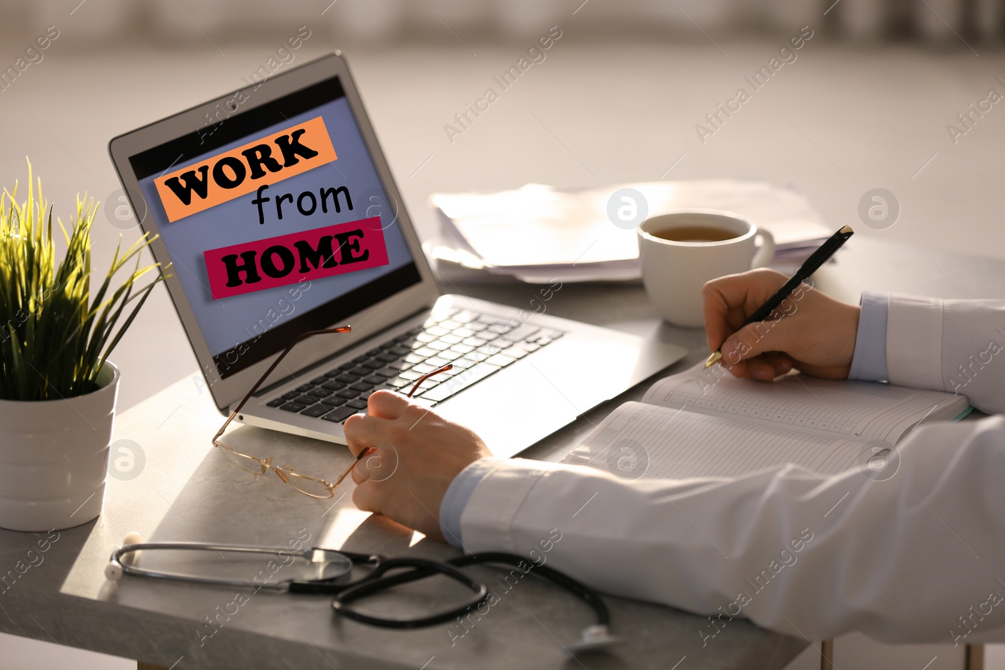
**Question:** What's your best estimate of how long the lined notebook page at pixel (808,403) is? Round it. Reply in plain English.
**Answer:** Taking its longest dimension, the lined notebook page at pixel (808,403) measures about 0.21 m.

**Question:** The open notebook at pixel (755,424) — real length? Round it. Reply in plain English.
**Answer:** The true length of the open notebook at pixel (755,424), not its pixel size, is 0.26 m.

**Question:** Estimate the actual length of the eyeglasses at pixel (291,470). Round it. Reply in plain English.
**Answer:** The object referred to as the eyeglasses at pixel (291,470) is roughly 0.15 m long.

**Question:** Ranking the eyeglasses at pixel (291,470) and the laptop at pixel (338,261) by distance from the camera, which comes out farther? Reply in plain English.
**Answer:** Comparing the eyeglasses at pixel (291,470) with the laptop at pixel (338,261), the object at greater depth is the laptop.

**Question:** Please estimate how far the laptop at pixel (338,261) lies from the lined notebook page at pixel (808,403). Round it. Reply in plain English.
**Answer:** In the real scene, the laptop at pixel (338,261) and the lined notebook page at pixel (808,403) are separated by 0.36 m, point to point.

